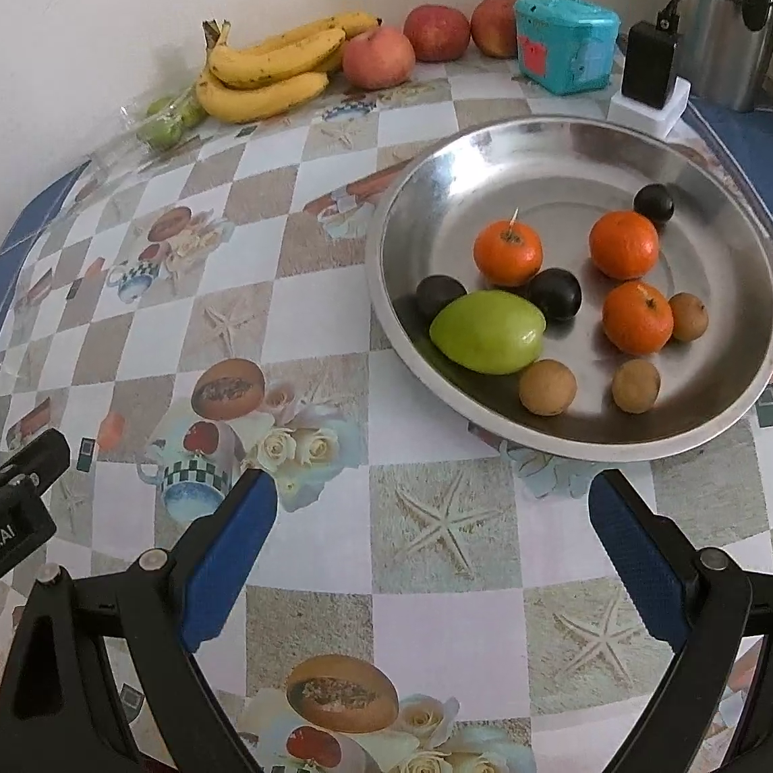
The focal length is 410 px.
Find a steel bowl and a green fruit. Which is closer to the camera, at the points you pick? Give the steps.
Steel bowl: pixel (560, 171), depth ≈ 25.5 cm
Green fruit: pixel (493, 332), depth ≈ 17.8 cm
Compare the depths: 17.8 < 25.5
Closer: green fruit
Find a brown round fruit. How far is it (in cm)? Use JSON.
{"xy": [635, 384], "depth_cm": 17.1}
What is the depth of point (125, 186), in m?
0.356
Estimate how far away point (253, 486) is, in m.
0.097
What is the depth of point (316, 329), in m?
0.229
